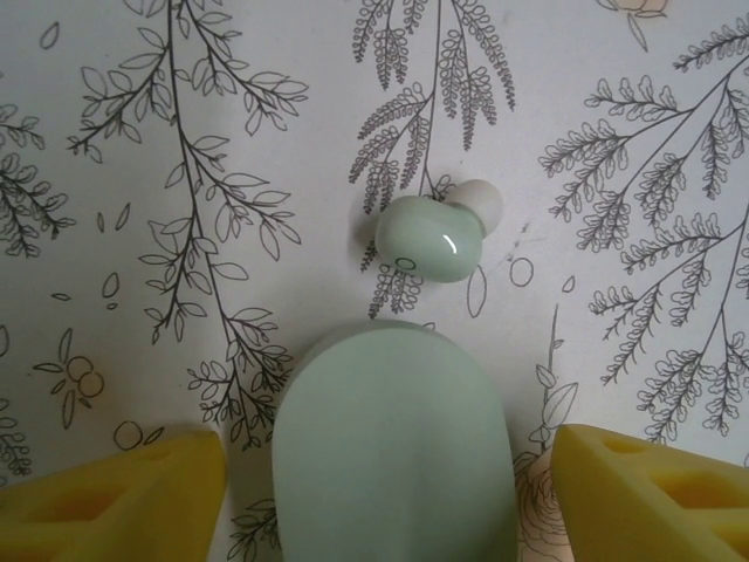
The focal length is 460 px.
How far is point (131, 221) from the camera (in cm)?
9.2
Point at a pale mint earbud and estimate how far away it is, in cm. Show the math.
Location: (430, 239)
Endpoints: (378, 252), (498, 222)
Span in the image = sqrt((498 - 378)^2 + (252 - 222)^2) = 124 px
Actual span: about 2.5 cm
Depth = focal length * actual span / span in the image = 460 * 2.5 / 124 = 9.3 cm
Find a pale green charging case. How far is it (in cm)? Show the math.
Location: (393, 459)
Endpoints: (273, 441), (508, 441)
Span in the image = 508 - 273 = 235 px
Actual span: about 3.9 cm
Depth = focal length * actual span / span in the image = 460 * 3.9 / 235 = 7.6 cm
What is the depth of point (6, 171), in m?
0.09
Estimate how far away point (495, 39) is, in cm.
10.0
